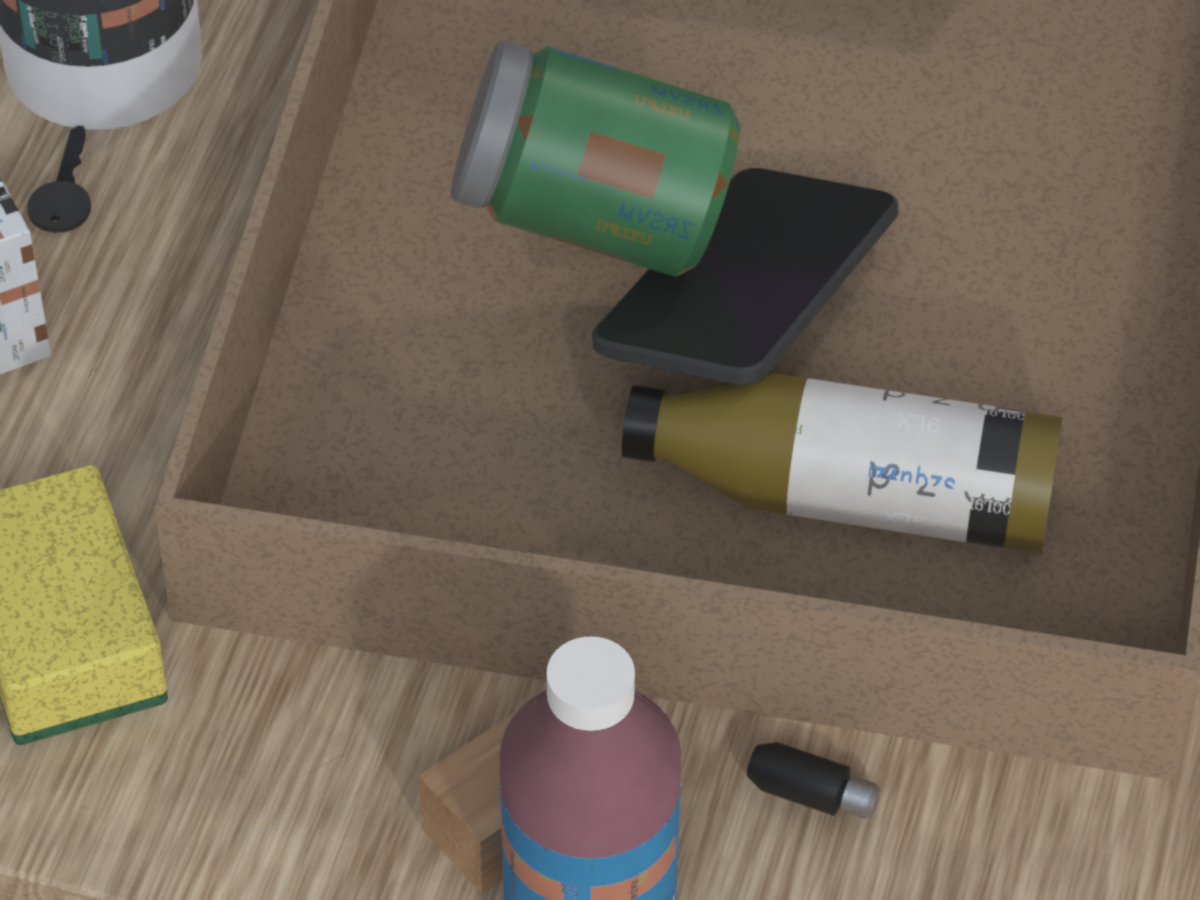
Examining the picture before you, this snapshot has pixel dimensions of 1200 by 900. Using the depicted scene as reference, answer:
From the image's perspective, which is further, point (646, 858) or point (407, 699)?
point (407, 699)

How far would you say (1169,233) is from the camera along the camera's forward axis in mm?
1675

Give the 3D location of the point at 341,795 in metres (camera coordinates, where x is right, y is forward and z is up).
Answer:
(-0.099, 1.502, -0.133)

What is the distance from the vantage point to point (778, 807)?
149.9cm

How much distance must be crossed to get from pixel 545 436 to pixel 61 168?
258mm

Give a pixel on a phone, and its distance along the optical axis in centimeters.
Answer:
(749, 278), 160.7 centimeters

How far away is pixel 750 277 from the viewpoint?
5.274 feet

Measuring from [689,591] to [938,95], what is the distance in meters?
0.35

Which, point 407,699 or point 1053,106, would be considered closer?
point 407,699

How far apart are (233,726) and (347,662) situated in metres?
0.05

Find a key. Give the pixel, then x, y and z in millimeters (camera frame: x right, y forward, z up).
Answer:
[62, 193], at (-232, 1686, 111)

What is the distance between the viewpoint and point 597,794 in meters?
1.35

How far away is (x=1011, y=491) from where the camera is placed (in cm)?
153.1

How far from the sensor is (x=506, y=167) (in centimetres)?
156.2

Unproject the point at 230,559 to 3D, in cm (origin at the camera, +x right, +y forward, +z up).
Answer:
(-14.3, 151.0, -4.2)

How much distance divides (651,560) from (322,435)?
0.489 ft

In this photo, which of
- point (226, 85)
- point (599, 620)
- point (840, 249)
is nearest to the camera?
point (599, 620)

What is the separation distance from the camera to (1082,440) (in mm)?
1605

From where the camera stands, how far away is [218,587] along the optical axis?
1.53 m
